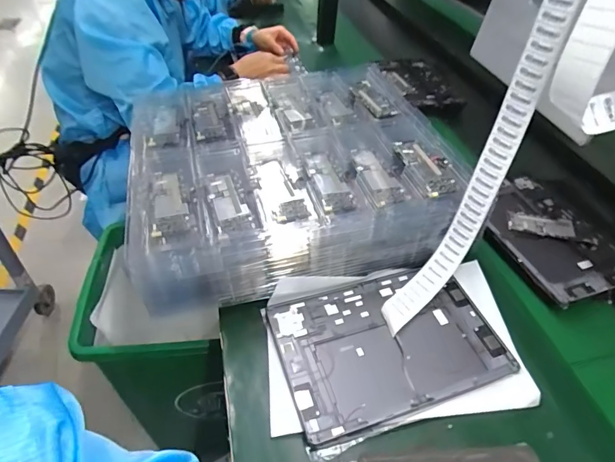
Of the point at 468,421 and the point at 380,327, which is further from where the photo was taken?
the point at 380,327

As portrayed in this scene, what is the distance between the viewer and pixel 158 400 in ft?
2.52

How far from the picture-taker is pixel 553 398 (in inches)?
17.79

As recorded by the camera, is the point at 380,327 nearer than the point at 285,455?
No

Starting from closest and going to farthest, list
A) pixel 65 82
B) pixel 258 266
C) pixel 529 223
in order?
pixel 258 266 < pixel 529 223 < pixel 65 82

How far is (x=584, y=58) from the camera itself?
33.0cm

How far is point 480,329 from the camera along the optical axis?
1.637 feet

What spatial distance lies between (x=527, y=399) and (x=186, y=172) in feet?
1.59

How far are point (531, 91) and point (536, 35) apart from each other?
0.05m

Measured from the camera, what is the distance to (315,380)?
448 millimetres

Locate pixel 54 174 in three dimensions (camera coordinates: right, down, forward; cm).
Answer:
(-60.8, -13.5, 98.7)

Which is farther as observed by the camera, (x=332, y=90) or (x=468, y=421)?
(x=332, y=90)

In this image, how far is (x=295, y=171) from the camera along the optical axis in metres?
0.56

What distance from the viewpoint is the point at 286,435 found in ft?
1.35

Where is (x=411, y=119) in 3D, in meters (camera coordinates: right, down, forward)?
(0.160, -0.172, 0.634)

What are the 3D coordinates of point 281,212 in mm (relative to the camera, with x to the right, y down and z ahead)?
(-32, -22, 494)

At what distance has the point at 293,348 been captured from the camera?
47.5 cm

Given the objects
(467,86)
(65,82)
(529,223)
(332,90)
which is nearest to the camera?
(529,223)

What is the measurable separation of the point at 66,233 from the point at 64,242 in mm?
41

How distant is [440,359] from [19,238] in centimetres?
157.0

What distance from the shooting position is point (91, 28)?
28.12 inches

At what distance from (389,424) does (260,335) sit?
7.11 inches

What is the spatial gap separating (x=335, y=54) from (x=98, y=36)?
0.67 meters
